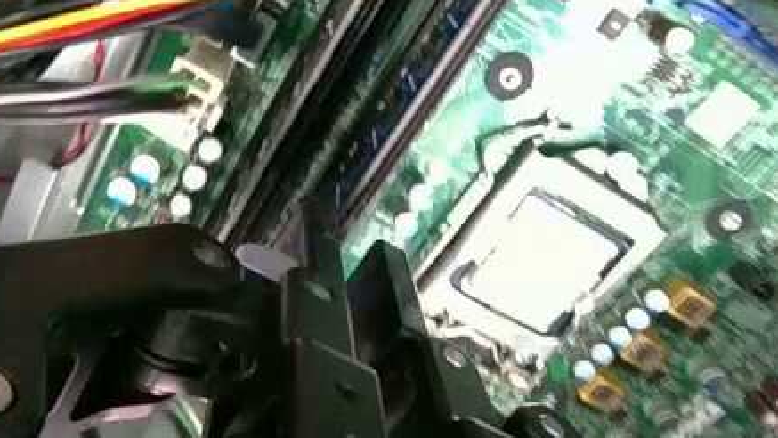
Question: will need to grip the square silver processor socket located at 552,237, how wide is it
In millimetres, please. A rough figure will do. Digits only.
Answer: 56

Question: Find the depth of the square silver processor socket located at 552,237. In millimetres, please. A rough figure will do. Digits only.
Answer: 192

